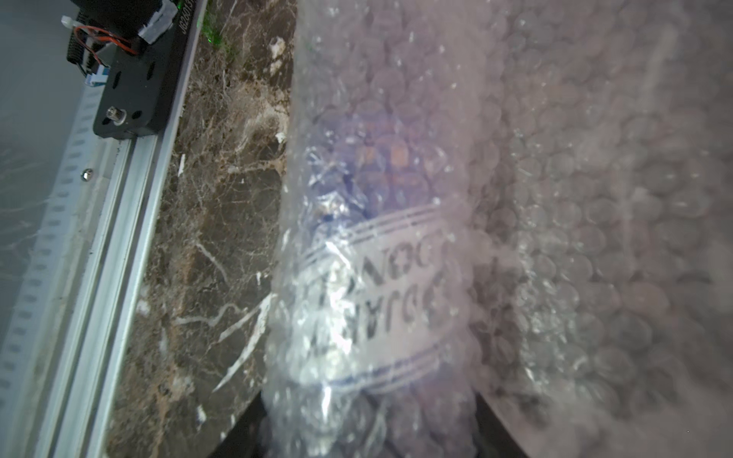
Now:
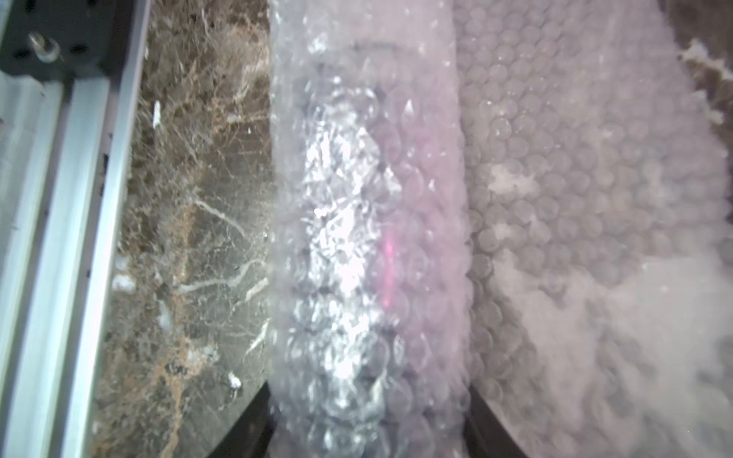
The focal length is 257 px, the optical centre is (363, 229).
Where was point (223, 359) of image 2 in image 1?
[196, 391]
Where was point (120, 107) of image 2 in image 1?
[160, 158]
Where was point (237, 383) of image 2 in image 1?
[203, 417]
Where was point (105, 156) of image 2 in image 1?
[146, 199]
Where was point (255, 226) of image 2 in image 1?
[234, 271]
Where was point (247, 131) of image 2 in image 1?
[241, 181]
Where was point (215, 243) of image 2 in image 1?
[204, 283]
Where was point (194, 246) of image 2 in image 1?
[190, 284]
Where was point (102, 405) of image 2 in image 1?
[117, 406]
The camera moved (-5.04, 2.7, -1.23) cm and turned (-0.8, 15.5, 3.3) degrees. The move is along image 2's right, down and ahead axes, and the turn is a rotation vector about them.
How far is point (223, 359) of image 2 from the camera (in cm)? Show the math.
In image 1: (196, 391)
Lens distortion: small, but non-square pixels can throw off triangulation
Depth by eye ≈ 12.1 cm
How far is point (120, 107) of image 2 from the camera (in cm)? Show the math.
In image 1: (160, 158)
Lens distortion: small
Corrected for the turn = (160, 158) rotated by (0.8, -15.5, -3.3) degrees = (4, 148)
Disparity in x = 4 − 120 = -116 px
Pixels from centre = 4 − 363 = -359 px
Depth = (focal length × move right − pixels from centre × move ahead) / disparity = (257 × (-5.04) − (-359) × (-1.23)) / (-116) = (-1295.28 − 441.57) / (-116) = -1736.85 / (-116) = 15.0 cm
